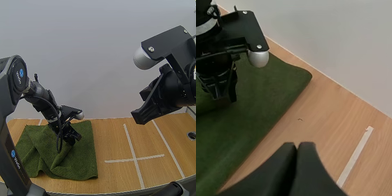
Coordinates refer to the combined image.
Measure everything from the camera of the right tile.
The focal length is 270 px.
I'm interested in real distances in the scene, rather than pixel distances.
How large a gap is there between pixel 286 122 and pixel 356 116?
157 millimetres

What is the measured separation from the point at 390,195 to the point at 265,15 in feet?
1.548

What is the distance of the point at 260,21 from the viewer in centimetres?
66.6

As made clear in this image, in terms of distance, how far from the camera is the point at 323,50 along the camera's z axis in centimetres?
60.6

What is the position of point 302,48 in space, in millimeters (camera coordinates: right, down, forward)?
(21, -116, 636)

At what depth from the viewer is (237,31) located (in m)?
0.401

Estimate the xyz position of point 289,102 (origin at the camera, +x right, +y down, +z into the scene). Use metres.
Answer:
(-0.008, 0.009, 0.559)

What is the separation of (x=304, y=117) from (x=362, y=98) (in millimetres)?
158

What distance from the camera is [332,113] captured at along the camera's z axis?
57.3cm

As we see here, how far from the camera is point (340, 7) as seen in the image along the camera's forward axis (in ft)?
1.696

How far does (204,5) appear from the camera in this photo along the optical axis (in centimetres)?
35.2

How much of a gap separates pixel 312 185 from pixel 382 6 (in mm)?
458

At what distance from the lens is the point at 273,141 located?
1.643 feet

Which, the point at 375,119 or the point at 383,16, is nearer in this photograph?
the point at 383,16

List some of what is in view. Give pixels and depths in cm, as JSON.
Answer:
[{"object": "wooden table", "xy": [391, 169], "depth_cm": 51.3}]

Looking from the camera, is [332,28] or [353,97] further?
[353,97]

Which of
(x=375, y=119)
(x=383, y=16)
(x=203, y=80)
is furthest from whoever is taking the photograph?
(x=375, y=119)

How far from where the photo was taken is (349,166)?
500mm
